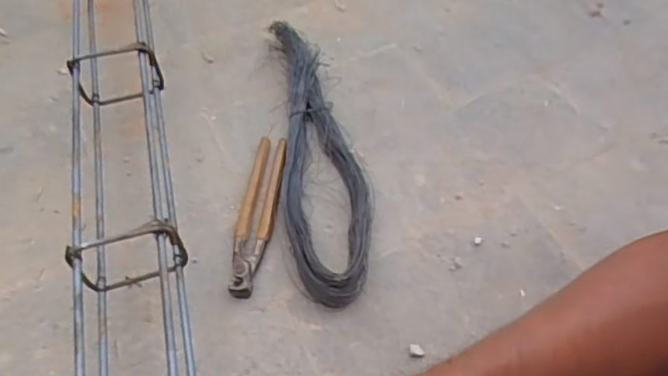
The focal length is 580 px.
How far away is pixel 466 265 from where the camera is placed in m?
0.653

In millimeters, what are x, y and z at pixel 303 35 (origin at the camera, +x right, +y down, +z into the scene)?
(-45, -227, 860)

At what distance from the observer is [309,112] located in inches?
30.14

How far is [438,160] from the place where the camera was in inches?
28.88

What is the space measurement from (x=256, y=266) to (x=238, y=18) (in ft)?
1.444

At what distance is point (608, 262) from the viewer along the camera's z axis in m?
0.394

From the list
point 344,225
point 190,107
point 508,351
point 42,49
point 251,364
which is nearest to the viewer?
point 508,351

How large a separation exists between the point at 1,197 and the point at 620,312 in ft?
2.295

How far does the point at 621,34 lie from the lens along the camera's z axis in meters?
0.861

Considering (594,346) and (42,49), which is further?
(42,49)

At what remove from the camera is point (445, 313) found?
2.032 feet

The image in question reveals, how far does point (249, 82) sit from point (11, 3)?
1.529ft

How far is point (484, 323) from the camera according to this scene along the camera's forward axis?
620mm

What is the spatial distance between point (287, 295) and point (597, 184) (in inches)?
15.58

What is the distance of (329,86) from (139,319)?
38.1 cm

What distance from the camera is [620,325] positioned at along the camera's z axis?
358mm

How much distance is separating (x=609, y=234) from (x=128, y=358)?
0.541 meters

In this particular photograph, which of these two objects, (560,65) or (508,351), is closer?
(508,351)

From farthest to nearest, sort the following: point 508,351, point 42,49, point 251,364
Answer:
point 42,49 → point 251,364 → point 508,351

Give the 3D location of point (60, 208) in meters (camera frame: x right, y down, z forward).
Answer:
(-0.334, 0.025, 0.706)

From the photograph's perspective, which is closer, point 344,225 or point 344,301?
point 344,301

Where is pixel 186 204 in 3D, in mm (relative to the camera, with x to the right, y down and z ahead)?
(-180, 19, 707)

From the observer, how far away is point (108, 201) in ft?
2.406
